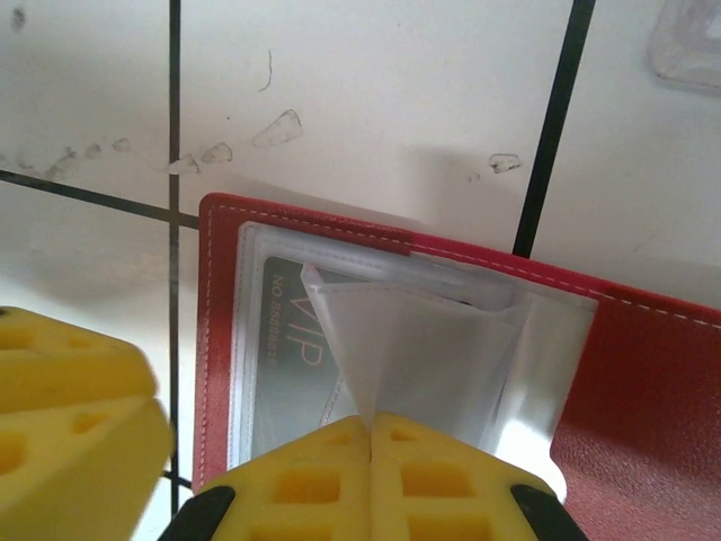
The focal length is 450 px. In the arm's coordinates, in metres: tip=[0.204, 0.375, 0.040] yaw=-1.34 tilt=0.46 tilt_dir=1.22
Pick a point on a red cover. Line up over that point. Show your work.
Red cover: at (637, 440)
Where the gripper would land: (391, 409)
Error right in the image: about 0.052 m
Error up in the image: about -0.002 m
Image right, in the arm's axes = (cos(yaw), sin(yaw)) = (cos(-1.34), sin(-1.34)) = (0.229, -0.973)
Image up, in the arm's axes = (-sin(yaw), cos(yaw)) = (0.973, 0.229)
Move = error right * image right + error up * image up = 0.052 * (0.229, -0.973) + (-0.002) * (0.973, 0.229) = (0.010, -0.051) m
Target = tip + move = (0.204, 0.375) + (0.010, -0.051) = (0.214, 0.324) m
Distance to move = sqrt(0.010^2 + (-0.051)^2) = 0.052 m
Lined up to begin with (within 0.02 m)? 0.052 >= 0.02, so no
